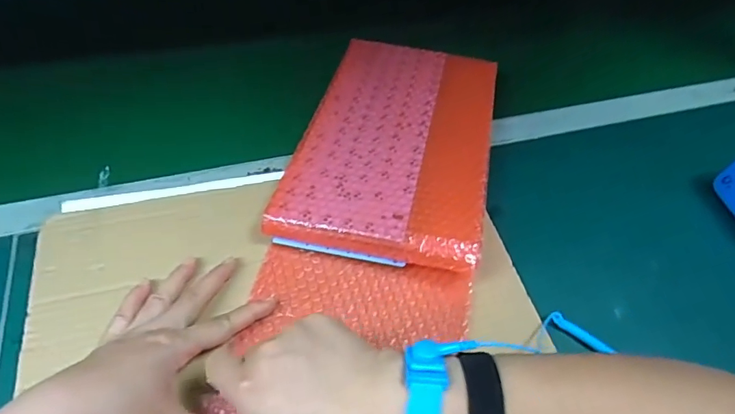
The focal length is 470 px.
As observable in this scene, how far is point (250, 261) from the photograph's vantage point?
0.43 meters

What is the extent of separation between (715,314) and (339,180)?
0.44 metres

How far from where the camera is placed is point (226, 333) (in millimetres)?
363

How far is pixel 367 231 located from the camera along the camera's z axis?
1.344 ft

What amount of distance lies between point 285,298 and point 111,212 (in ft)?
0.63

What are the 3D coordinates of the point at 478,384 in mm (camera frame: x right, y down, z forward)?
(65, 103, 273)

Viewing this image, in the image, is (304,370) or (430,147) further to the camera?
(430,147)

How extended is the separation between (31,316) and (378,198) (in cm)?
30.2

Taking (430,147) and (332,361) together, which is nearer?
(332,361)

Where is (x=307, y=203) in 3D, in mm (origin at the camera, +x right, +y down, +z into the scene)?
(-54, -3, 429)

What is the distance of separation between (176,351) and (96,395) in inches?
2.16

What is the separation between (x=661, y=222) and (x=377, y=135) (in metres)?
0.37

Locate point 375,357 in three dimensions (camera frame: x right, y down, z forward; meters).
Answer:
(0.005, 0.091, 0.288)

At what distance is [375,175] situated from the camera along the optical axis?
454 millimetres

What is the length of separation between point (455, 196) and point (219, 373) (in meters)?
0.25

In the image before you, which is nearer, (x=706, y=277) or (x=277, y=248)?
(x=277, y=248)

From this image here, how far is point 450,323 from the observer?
39.8 cm

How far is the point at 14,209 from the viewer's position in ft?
1.51

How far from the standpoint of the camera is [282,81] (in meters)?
1.03

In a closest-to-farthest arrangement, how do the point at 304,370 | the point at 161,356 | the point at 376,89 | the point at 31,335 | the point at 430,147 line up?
the point at 304,370 → the point at 161,356 → the point at 31,335 → the point at 430,147 → the point at 376,89

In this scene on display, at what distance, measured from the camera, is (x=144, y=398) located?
0.31 metres

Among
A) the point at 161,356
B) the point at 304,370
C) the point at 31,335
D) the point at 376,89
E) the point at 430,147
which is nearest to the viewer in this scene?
the point at 304,370

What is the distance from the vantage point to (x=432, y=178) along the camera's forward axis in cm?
45.1
